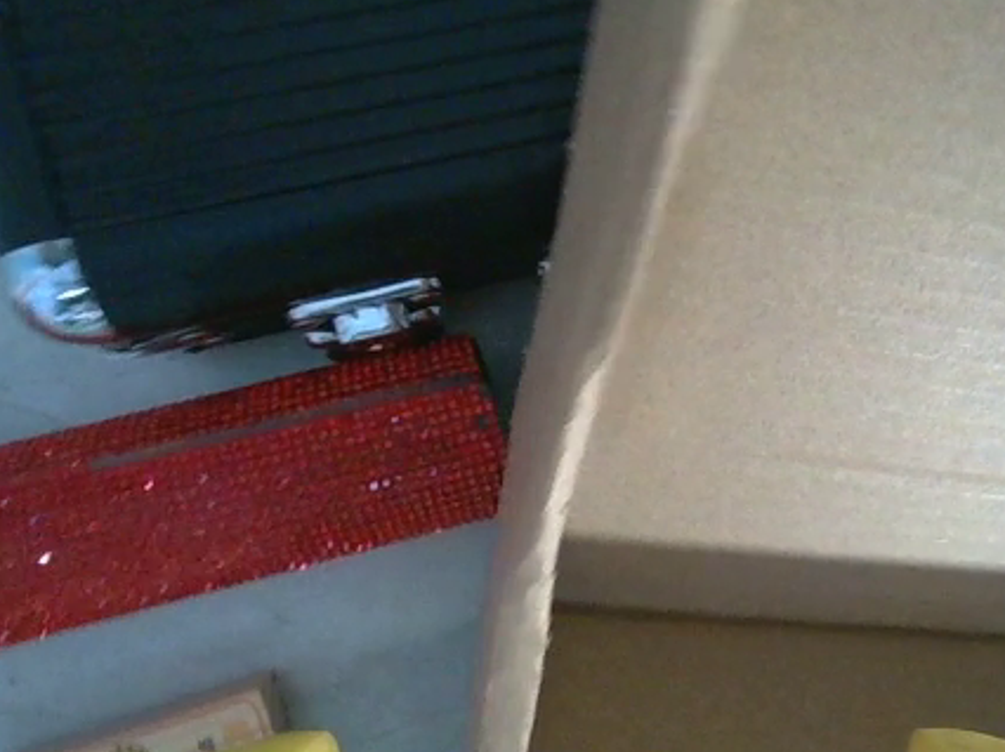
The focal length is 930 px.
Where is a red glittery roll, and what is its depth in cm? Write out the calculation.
Position in the image: (24, 541)
Opposite edges: (152, 410), (198, 593)
Apparent span = √((198 - 152)² + (593 - 410)²) = 189 px
True span ≈ 3.5 cm
Distance from the camera = focal length × true span / apparent span = 930 × 3.5 / 189 = 17.2 cm
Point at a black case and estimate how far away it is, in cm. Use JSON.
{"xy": [255, 88], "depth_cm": 14.0}
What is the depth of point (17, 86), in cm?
13.5
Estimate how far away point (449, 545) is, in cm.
21.1
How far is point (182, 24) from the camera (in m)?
0.14
